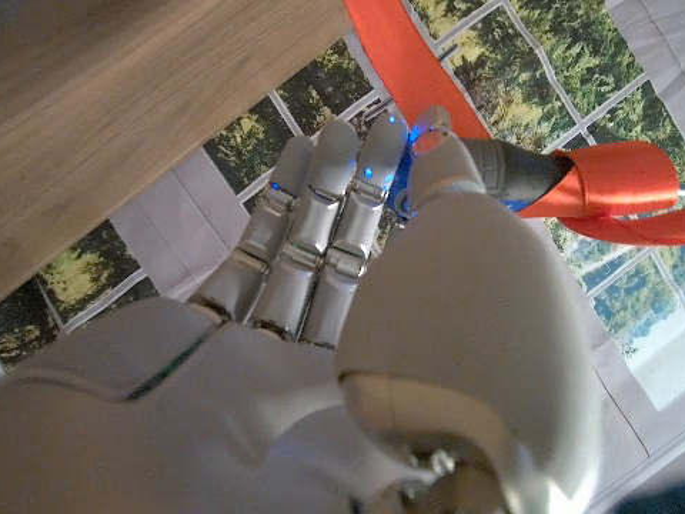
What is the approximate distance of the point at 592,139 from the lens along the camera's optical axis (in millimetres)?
428

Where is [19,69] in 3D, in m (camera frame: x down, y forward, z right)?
(-0.110, 0.222, -0.204)

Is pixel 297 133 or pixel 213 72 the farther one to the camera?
pixel 297 133

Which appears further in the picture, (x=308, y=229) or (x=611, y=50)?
(x=611, y=50)

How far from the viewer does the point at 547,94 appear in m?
0.428

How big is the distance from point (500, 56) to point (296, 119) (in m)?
0.291

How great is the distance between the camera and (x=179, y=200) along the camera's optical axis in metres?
0.446

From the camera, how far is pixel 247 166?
44.5cm

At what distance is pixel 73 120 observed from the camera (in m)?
0.282

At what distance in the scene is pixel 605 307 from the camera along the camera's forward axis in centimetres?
43.6

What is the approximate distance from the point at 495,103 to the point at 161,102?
40.4 cm

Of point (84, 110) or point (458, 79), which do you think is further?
point (458, 79)

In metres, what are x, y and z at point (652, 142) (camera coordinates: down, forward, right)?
(-0.152, 0.426, 0.446)

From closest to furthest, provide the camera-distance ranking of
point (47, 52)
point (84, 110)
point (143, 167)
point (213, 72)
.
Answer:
point (47, 52) → point (84, 110) → point (213, 72) → point (143, 167)

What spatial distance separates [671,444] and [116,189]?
2.766 feet

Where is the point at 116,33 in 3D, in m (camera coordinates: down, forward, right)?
(-0.145, 0.242, -0.158)

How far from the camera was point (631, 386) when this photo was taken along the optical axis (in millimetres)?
437

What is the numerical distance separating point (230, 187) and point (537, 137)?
42.9 cm

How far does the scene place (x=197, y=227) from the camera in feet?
1.468

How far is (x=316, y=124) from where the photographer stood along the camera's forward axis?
1.445 feet

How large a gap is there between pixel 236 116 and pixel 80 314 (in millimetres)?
320

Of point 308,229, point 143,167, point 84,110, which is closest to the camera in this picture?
point 308,229

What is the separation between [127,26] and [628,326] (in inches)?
25.77
